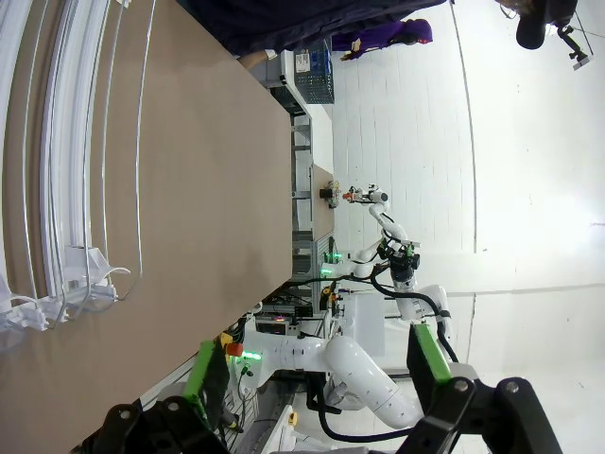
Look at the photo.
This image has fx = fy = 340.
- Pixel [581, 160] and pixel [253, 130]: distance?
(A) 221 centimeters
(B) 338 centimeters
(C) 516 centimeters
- (C) 516 centimeters
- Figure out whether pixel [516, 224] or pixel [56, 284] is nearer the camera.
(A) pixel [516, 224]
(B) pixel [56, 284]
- (B) pixel [56, 284]
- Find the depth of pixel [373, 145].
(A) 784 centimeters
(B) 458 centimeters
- (B) 458 centimeters
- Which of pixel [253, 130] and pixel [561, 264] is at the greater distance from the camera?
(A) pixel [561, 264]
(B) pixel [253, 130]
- (A) pixel [561, 264]
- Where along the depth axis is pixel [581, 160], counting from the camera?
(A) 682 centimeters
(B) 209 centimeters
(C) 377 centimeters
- (C) 377 centimeters
